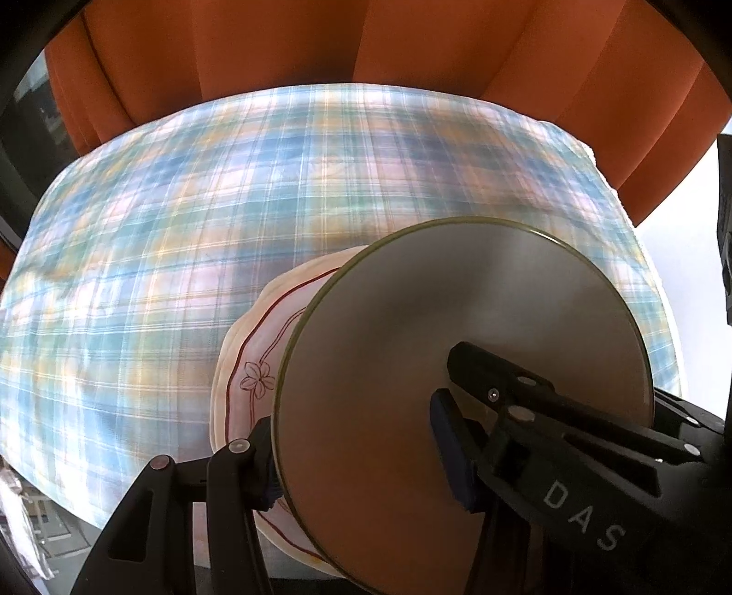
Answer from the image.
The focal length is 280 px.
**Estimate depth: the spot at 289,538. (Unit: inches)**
3.9 in

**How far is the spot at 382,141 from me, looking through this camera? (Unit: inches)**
12.4 in

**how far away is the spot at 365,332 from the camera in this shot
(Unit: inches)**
3.8 in

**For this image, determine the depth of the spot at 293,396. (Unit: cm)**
7.8 cm

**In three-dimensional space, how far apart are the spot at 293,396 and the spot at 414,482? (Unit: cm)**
5.8 cm

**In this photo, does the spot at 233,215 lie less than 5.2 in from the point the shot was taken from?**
no

